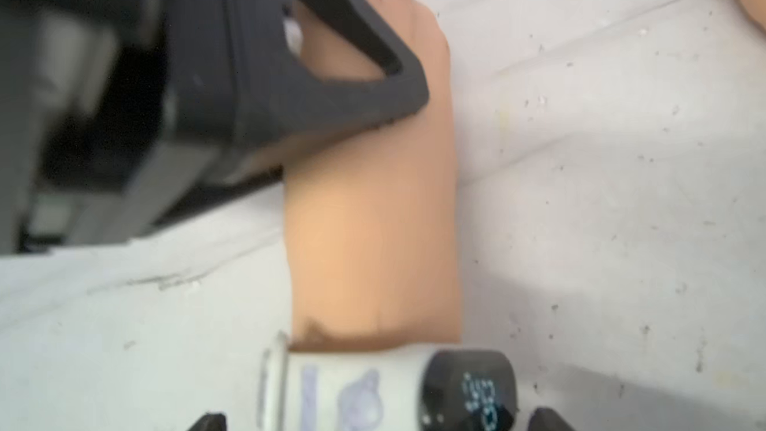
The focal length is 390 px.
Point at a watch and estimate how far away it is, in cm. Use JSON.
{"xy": [416, 402], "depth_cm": 7.5}
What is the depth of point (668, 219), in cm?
12.9
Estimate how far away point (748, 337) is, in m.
0.11
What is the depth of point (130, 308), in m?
0.19
